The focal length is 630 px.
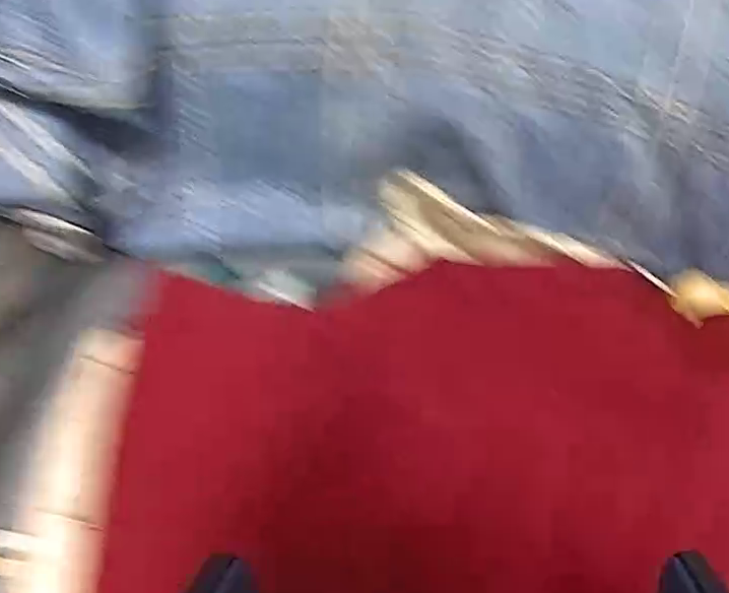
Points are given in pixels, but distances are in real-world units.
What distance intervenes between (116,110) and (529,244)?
0.21m

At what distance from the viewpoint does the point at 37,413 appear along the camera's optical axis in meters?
0.23

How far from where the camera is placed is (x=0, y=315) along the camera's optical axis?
0.23 m

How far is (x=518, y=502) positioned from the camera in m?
0.19

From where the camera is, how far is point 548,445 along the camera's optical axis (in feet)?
0.68

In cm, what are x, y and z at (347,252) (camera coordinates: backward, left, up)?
(-32.4, 0.9, 2.3)

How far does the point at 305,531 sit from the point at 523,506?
0.233 ft

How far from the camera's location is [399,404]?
212 millimetres

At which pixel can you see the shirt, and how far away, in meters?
(538, 500), 0.191 meters

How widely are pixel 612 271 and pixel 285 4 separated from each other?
0.21 meters

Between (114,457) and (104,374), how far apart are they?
0.07m

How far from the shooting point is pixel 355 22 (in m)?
0.27

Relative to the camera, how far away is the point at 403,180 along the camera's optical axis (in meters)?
0.30

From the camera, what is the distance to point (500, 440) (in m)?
0.21

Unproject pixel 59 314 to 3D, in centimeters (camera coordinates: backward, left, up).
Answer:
(-26.1, 13.9, -0.3)

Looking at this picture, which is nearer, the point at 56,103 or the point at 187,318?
the point at 187,318

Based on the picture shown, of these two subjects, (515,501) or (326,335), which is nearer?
(515,501)

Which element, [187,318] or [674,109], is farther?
[674,109]
